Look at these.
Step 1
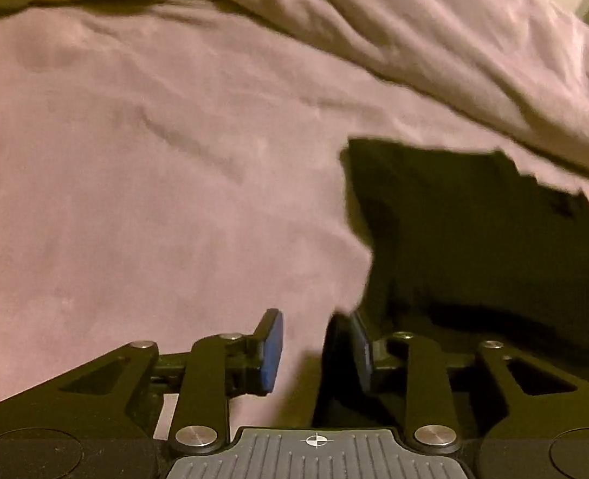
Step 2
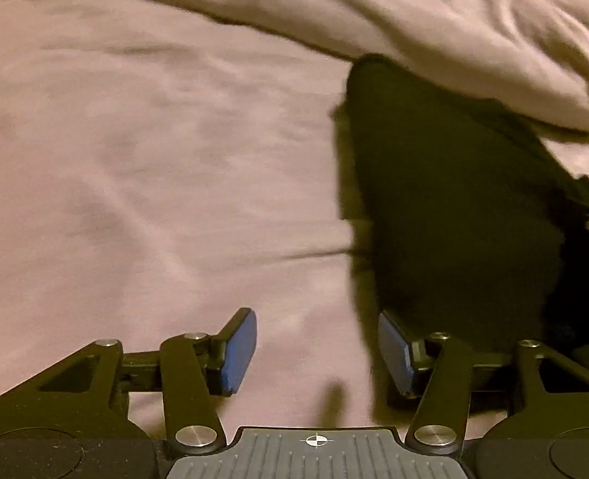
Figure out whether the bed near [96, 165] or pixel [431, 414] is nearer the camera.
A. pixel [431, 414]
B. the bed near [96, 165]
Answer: A
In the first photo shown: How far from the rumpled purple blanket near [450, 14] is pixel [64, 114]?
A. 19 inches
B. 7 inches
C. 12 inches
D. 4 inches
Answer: A
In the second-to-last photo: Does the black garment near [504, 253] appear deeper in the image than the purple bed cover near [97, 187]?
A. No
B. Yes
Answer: B
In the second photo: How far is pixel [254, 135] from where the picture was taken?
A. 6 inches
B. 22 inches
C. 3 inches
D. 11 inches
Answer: D
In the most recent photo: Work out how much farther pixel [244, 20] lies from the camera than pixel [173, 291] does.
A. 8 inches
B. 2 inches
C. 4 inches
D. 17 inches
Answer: A
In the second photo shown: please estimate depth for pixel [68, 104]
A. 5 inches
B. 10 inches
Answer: B
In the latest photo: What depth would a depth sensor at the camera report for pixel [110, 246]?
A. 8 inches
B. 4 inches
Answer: A
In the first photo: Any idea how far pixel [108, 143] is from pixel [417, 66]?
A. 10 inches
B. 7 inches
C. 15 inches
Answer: C
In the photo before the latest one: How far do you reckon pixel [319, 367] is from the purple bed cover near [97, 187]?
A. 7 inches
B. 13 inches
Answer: A
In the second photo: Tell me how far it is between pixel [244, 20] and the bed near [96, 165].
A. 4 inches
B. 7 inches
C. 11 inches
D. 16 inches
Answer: C
